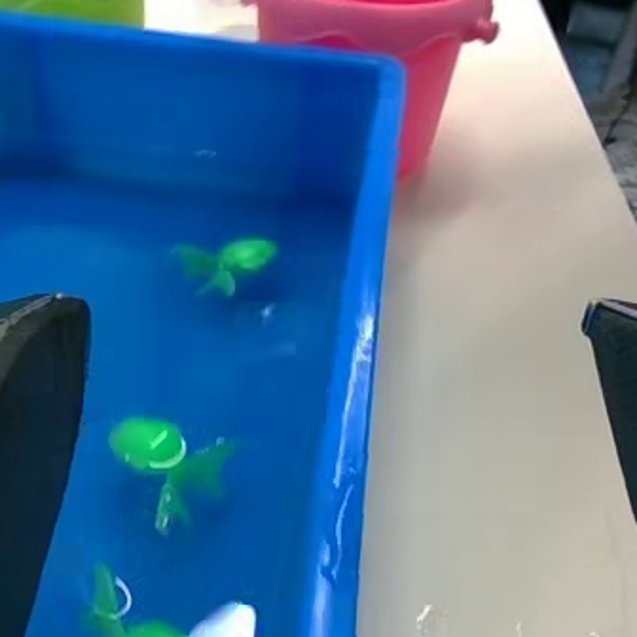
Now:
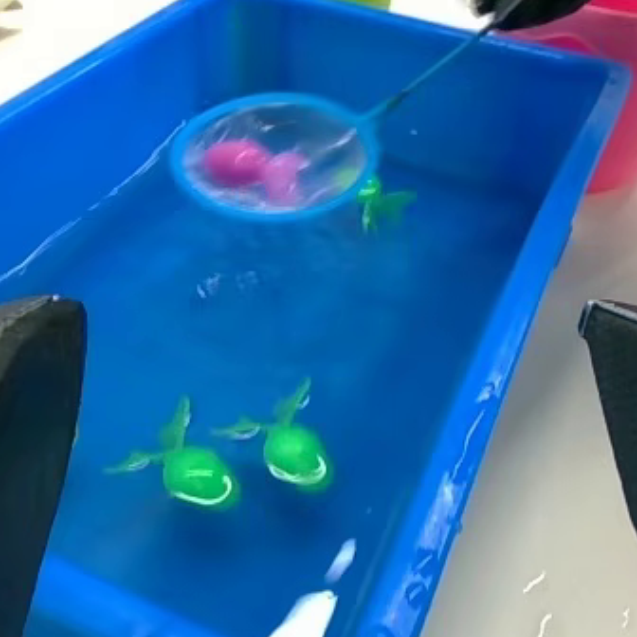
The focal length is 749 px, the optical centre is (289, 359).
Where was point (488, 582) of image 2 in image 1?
[379, 629]
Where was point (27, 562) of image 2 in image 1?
on the gripper
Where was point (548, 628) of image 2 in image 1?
out of view
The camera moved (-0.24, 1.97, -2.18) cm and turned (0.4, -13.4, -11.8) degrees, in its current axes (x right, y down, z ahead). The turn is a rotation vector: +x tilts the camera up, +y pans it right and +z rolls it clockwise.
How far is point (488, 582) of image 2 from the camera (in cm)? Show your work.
Match in image 1: (379, 629)
Lens distortion: small
Corrected for the turn = (379, 629) rotated by (-0.4, 13.4, 11.8) degrees = (502, 680)
Parallax in y = 680 - 582 = 98 px
Pixels from centre = 680 - 359 = 321 px
Depth = (focal length × move down - pixels from centre × move ahead) / parallax = (749 × 1.97 - 321 × (-2.18)) / 98 = (1475.53 - (-699.78)) / 98 = 2175.31 / 98 = 22.2 cm
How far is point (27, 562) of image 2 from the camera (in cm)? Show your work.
Match in image 1: it moves with the camera, so can't triangulate
Estimated depth ≈ 7.5 cm
